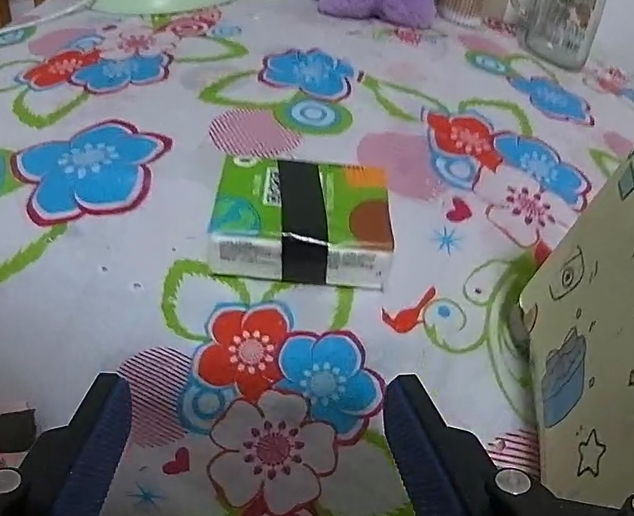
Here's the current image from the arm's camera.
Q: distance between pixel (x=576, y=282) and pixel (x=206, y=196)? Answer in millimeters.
about 165 millimetres

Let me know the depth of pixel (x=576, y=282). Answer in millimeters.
about 150 millimetres

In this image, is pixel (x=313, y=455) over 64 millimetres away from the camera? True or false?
true

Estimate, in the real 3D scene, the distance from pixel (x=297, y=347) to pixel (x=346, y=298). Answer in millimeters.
about 32 millimetres

